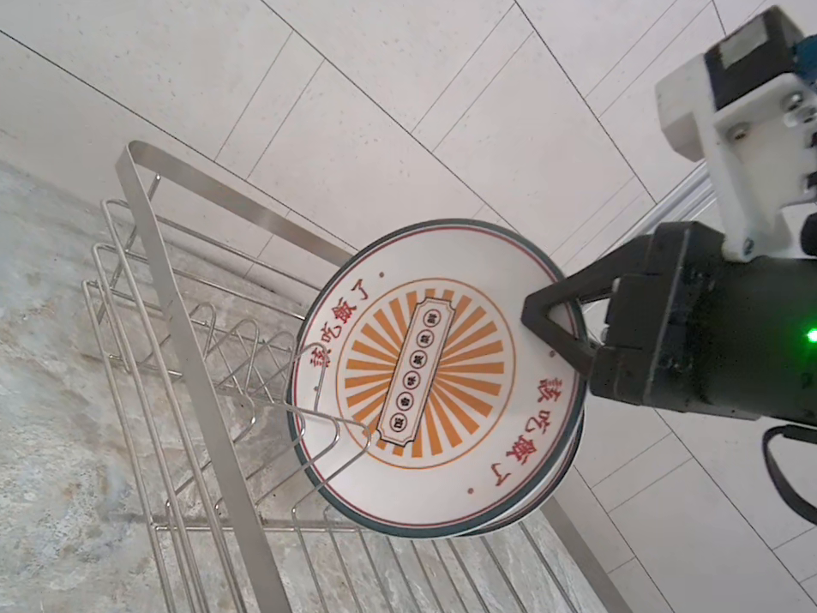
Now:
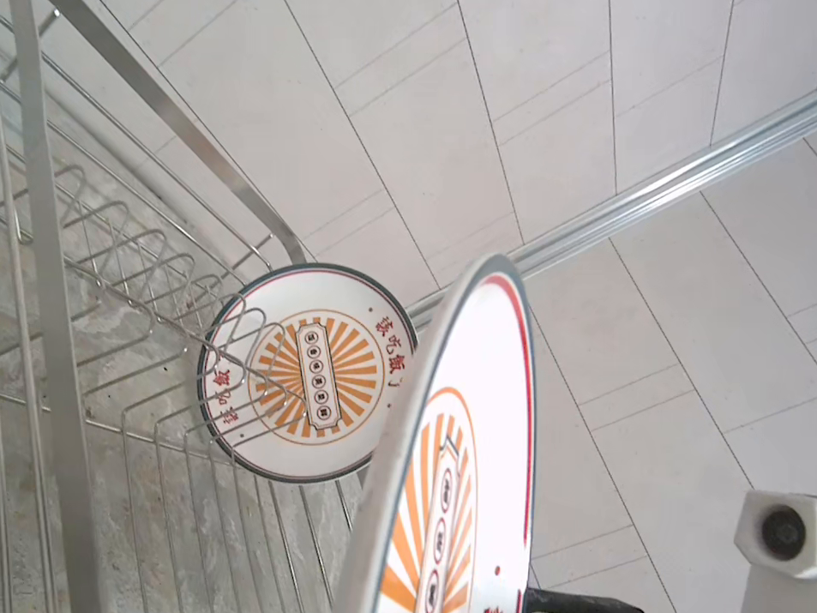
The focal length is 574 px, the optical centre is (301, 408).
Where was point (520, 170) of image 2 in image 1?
[630, 131]
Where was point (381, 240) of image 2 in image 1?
hidden
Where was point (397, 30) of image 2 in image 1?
[459, 55]
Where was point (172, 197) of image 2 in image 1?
[285, 286]
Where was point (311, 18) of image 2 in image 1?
[372, 80]
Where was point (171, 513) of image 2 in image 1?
[359, 594]
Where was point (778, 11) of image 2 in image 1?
out of view
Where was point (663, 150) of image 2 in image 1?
hidden
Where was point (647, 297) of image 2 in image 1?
out of view
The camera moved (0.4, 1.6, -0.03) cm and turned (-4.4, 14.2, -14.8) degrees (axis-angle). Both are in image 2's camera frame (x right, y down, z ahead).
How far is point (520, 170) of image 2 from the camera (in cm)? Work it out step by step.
Same point in image 1: (630, 131)
Lens distortion: small, but non-square pixels can throw off triangulation
Depth ~ 72.5 cm
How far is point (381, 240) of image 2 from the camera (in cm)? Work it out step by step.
Same point in image 1: hidden, so can't triangulate
Depth ~ 78.1 cm
